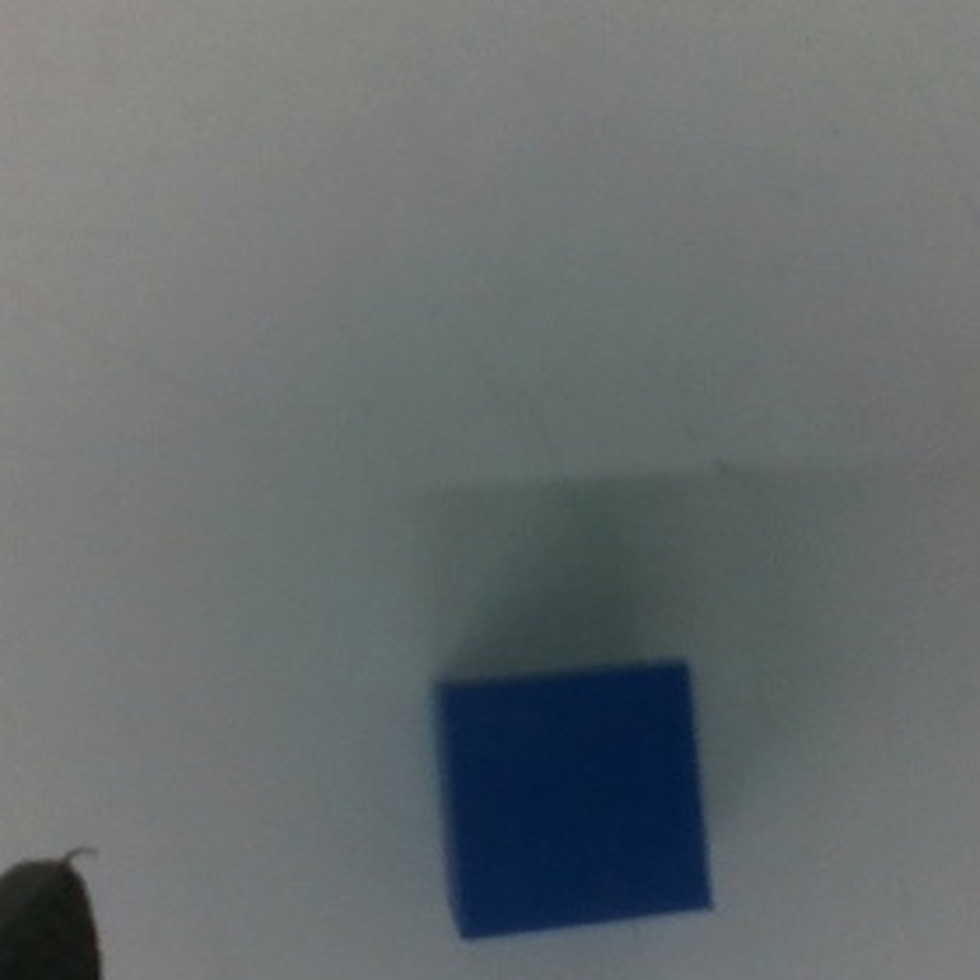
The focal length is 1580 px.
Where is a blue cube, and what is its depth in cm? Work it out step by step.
Position in the image: (579, 792)
Endpoints: (445, 811), (696, 788)
Size in pixels = √((696 − 445)² + (811 − 788)²) = 252 px
Actual size ≈ 4.8 cm
Distance from the camera = focal length × actual size / size in pixels = 1580 × 4.8 / 252 = 30.1 cm
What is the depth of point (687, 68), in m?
0.368
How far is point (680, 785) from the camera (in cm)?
30.5
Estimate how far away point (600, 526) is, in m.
0.358
